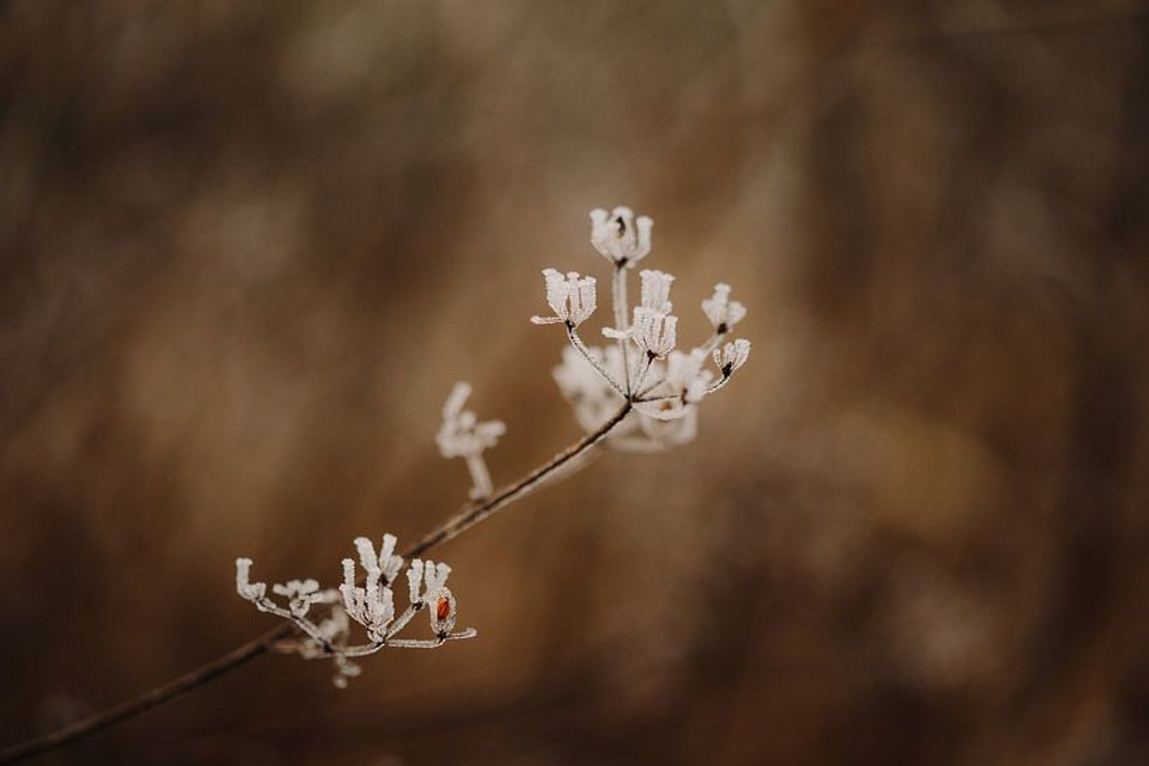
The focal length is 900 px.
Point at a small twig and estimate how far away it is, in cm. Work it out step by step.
Position in the image: (594, 361)
Opposite edges: (567, 325), (626, 398)
Size in pixels = √((626 - 567)² + (398 - 325)²) = 94 px
Physical size ≈ 1.2 cm
Distance from the camera = focal length × physical size / size in pixels = 900 × 1.2 / 94 = 11.5 cm
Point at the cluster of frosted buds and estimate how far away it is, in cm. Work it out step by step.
Position in the image: (654, 343)
Opposite edges: (626, 208), (654, 447)
Size in pixels = √((654 - 626)² + (447 - 208)²) = 241 px
Physical size ≈ 3.2 cm
Distance from the camera = focal length × physical size / size in pixels = 900 × 3.2 / 241 = 12.0 cm
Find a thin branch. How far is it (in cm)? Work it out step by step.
Position in the image: (622, 316)
Opposite edges: (616, 263), (627, 394)
Size in pixels = √((627 - 616)² + (394 - 263)²) = 131 px
Physical size ≈ 1.8 cm
Distance from the camera = focal length × physical size / size in pixels = 900 × 1.8 / 131 = 12.4 cm
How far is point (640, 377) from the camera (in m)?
0.115
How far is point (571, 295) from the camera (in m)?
0.116
